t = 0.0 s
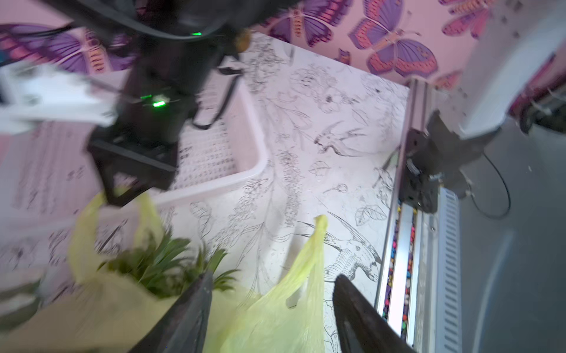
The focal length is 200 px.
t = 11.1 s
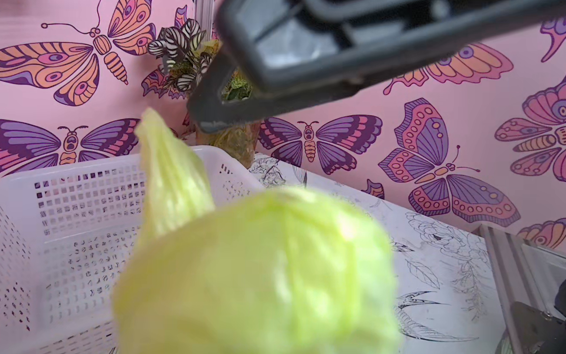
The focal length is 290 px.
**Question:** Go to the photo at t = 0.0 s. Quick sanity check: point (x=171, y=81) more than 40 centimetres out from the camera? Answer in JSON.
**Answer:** {"answer": false}

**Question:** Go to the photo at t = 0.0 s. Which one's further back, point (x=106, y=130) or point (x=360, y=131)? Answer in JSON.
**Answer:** {"answer": "point (x=360, y=131)"}

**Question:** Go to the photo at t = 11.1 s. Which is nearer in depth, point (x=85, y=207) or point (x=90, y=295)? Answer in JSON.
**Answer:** {"answer": "point (x=90, y=295)"}

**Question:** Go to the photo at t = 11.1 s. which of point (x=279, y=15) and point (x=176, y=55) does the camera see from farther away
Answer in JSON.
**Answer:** {"answer": "point (x=176, y=55)"}

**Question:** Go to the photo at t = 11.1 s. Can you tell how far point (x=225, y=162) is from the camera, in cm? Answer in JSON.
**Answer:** {"answer_cm": 50.2}

